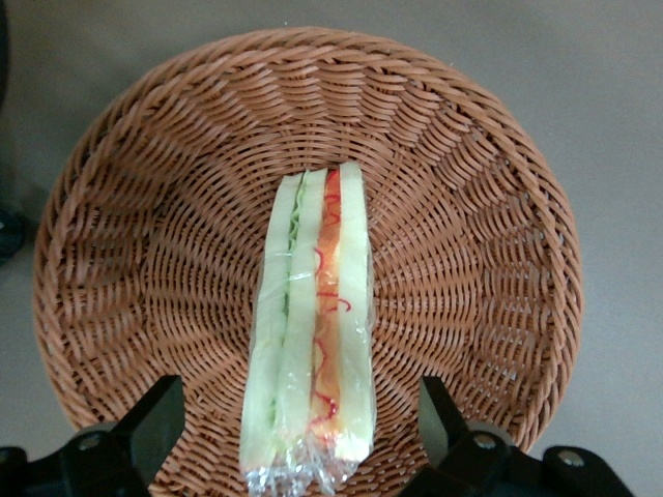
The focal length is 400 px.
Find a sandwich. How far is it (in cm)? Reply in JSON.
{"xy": [311, 342], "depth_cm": 16.5}
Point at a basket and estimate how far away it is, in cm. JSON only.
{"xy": [487, 207], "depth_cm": 22.9}
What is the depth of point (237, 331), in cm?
26.1
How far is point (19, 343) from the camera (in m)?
0.273
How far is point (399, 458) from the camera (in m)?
0.260
